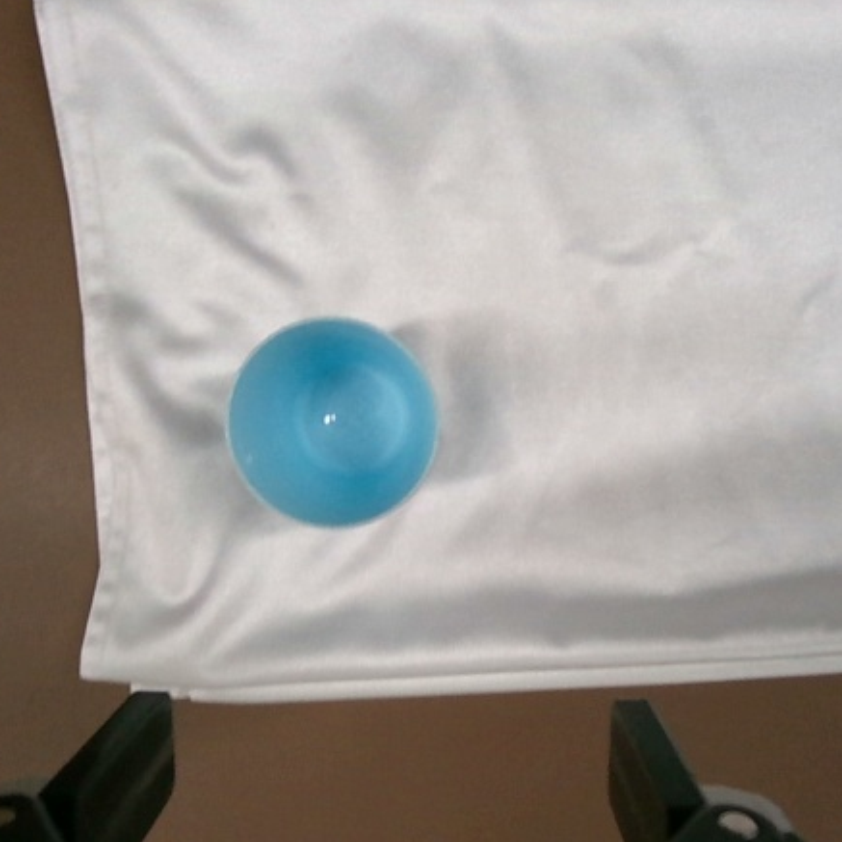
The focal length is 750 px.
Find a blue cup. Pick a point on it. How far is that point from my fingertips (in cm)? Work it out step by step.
Where the fingertips would meet: at (392, 731), depth ≈ 16.4 cm
Blue cup: at (332, 411), depth ≈ 34.5 cm
Forward = object depth - fingertip depth = 34.5 - 16.4 = 18.1 cm
Right of the fingertips ≈ -3.9 cm
Down from the fingertips ≈ -8.0 cm
Distance = sqrt(forward^2 + right^2 + down^2) = sqrt(18.1^2 + (-3.9)^2 + (-8.0)^2) = 20.2 cm
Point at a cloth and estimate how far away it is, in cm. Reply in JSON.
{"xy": [700, 243], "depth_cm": 35.0}
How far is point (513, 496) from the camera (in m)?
0.353
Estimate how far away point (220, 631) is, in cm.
34.4
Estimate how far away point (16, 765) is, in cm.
35.6
